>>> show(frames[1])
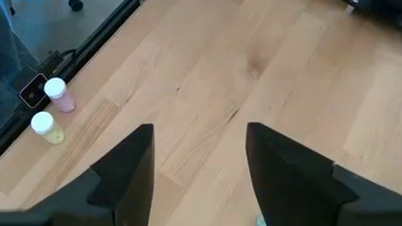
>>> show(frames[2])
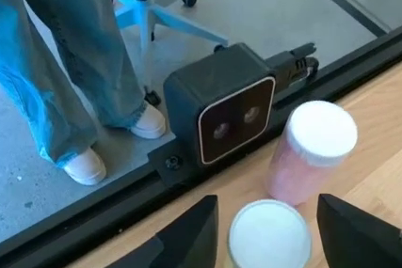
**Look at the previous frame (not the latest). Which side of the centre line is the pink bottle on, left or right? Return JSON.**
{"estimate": "left"}

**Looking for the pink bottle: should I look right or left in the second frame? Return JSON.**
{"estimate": "right"}

